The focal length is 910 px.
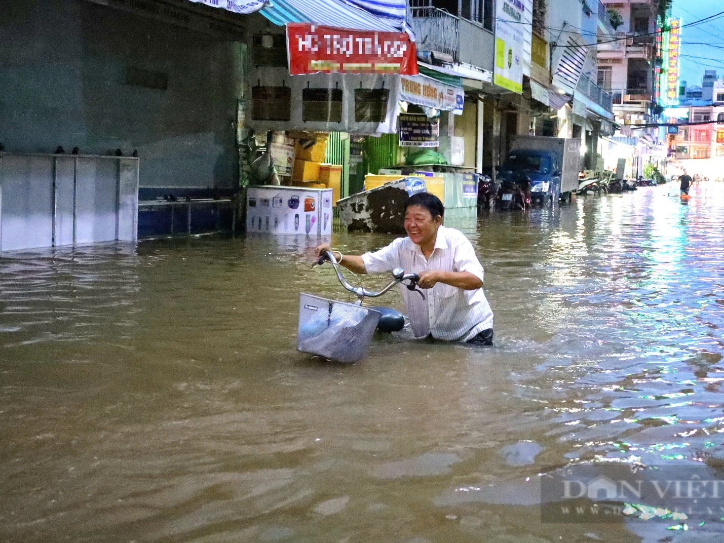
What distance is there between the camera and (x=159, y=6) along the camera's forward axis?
13435 mm

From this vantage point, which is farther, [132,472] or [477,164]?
[477,164]

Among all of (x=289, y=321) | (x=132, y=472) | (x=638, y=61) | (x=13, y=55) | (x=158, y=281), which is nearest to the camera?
(x=132, y=472)

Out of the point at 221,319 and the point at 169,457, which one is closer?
the point at 169,457

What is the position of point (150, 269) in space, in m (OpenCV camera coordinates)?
(-2.35, -0.03, 10.33)

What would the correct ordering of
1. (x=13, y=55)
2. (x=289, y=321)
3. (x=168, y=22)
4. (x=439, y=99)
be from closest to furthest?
1. (x=289, y=321)
2. (x=13, y=55)
3. (x=168, y=22)
4. (x=439, y=99)

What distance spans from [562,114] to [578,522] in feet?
147

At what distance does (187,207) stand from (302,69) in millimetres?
3491

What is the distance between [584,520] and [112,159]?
423 inches

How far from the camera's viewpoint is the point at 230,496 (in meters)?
3.49

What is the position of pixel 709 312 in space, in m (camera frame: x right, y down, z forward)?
(3.18, 0.38, 8.21)

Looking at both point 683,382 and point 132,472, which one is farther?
point 683,382

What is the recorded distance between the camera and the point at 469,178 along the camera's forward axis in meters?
24.6

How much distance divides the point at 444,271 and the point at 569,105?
40.5m

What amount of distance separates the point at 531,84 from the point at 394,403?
29.8m

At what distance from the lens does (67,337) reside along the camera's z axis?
255 inches

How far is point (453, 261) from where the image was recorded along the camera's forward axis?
5.82 meters

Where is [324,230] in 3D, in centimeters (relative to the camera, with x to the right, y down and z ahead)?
(-64, -70, 1556)

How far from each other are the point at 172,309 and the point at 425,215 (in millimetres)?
2959

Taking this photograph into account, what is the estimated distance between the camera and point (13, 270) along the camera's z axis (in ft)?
31.9

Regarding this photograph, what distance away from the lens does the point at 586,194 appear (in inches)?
1853

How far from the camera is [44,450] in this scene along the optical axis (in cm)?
397

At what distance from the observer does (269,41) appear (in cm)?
1550
